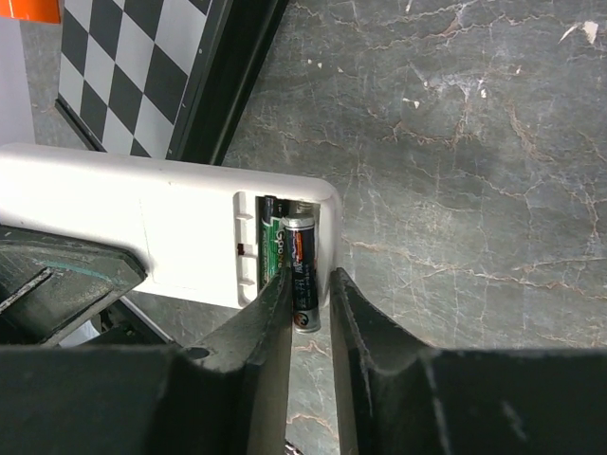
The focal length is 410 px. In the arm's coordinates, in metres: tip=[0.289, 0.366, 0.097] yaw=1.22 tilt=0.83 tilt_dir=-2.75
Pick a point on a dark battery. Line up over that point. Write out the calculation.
Dark battery: at (299, 223)
Going straight down, the gripper lands at: (412, 219)
Gap right in the picture: about 0.003 m
Gap up in the picture: about 0.022 m
Picture right, in the arm's axes = (cos(yaw), sin(yaw)) = (cos(1.22), sin(1.22)) = (0.344, 0.939)
Picture up, in the arm's axes = (-sin(yaw), cos(yaw)) = (-0.939, 0.344)
Move = gap right * picture right + gap up * picture up = 0.003 * (0.344, 0.939) + 0.022 * (-0.939, 0.344) = (-0.020, 0.010) m
New position = tip + move = (0.289, 0.366) + (-0.020, 0.010) = (0.269, 0.376) m
Distance to move = sqrt((-0.020)^2 + 0.010^2) = 0.022 m
Lined up to begin with (within 0.02 m)? 0.022 >= 0.02, so no
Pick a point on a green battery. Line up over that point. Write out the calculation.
Green battery: at (274, 206)
Going straight down, the gripper lands at: (412, 219)
Gap right in the picture: about -0.006 m
Gap up in the picture: about 0.028 m
Picture right, in the arm's axes = (cos(yaw), sin(yaw)) = (cos(1.22), sin(1.22)) = (0.344, 0.939)
Picture up, in the arm's axes = (-sin(yaw), cos(yaw)) = (-0.939, 0.344)
Move = gap right * picture right + gap up * picture up = -0.006 * (0.344, 0.939) + 0.028 * (-0.939, 0.344) = (-0.028, 0.004) m
New position = tip + move = (0.289, 0.366) + (-0.028, 0.004) = (0.261, 0.370) m
Distance to move = sqrt((-0.028)^2 + 0.004^2) = 0.028 m
Lined up to begin with (within 0.02 m)? 0.028 >= 0.02, so no
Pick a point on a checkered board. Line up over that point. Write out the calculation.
Checkered board: at (132, 47)
Going straight down, the gripper lands at: (412, 219)
Gap right in the picture: about -0.179 m
Gap up in the picture: about 0.092 m
Picture right, in the arm's axes = (cos(yaw), sin(yaw)) = (cos(1.22), sin(1.22)) = (0.344, 0.939)
Picture up, in the arm's axes = (-sin(yaw), cos(yaw)) = (-0.939, 0.344)
Move = gap right * picture right + gap up * picture up = -0.179 * (0.344, 0.939) + 0.092 * (-0.939, 0.344) = (-0.148, -0.136) m
New position = tip + move = (0.289, 0.366) + (-0.148, -0.136) = (0.141, 0.230) m
Distance to move = sqrt((-0.148)^2 + (-0.136)^2) = 0.201 m
Lined up to begin with (within 0.02 m)? 0.201 >= 0.02, so no
